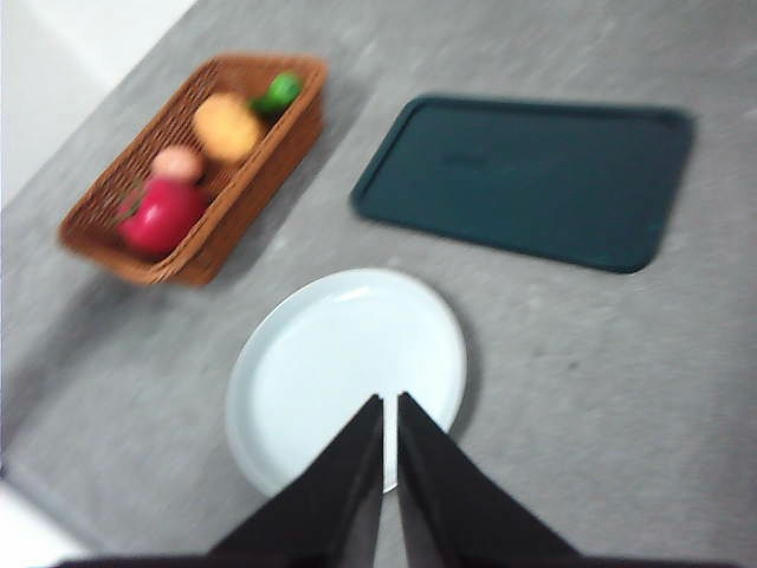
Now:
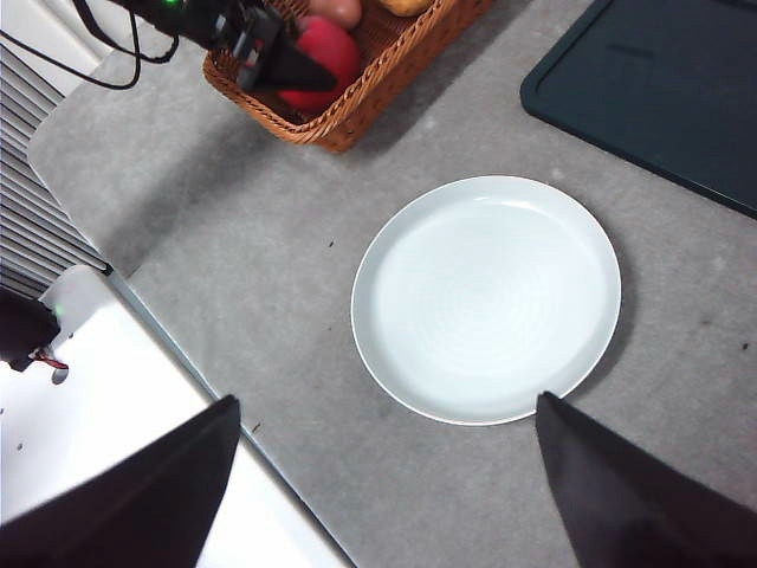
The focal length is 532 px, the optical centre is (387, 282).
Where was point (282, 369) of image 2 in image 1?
[169, 509]
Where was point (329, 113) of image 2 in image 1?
[176, 252]
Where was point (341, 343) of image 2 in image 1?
[226, 464]
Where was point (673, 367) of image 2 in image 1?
[521, 399]
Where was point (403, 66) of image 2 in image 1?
[244, 202]
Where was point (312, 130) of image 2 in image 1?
[163, 270]
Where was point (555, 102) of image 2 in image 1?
[380, 204]
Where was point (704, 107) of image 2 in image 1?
[493, 184]
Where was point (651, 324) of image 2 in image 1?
[495, 367]
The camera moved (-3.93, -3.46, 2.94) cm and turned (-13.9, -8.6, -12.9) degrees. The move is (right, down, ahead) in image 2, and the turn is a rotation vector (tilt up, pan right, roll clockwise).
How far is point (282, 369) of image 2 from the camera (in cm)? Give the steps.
Same point in image 1: (169, 509)
Lens distortion: small
Without the rotation = (169, 509) rotated by (13.9, 8.6, 12.9) degrees = (241, 323)
Shift in y = 323 - 369 = -46 px
Pixels from centre = 323 - 282 = 41 px
Depth = (focal length × move down - pixels from centre × move ahead) / shift = (532 × (-3.46) - 41 × 2.94) / (-46) = (-1840.72 - 120.54) / (-46) = -1961.26 / (-46) = 42.6 cm
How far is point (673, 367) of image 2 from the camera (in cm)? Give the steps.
Same point in image 1: (521, 399)
Lens distortion: small
Without the rotation = (521, 399) rotated by (13.9, 8.6, 12.9) degrees = (588, 308)
Shift in x = 588 - 673 = -85 px
Pixels from centre = 588 - 387 = 201 px
Depth = (focal length × move right - pixels from centre × move ahead) / shift = (532 × (-3.93) - 201 × 2.94) / (-85) = (-2090.76 - 590.94) / (-85) = -2681.7 / (-85) = 31.5 cm
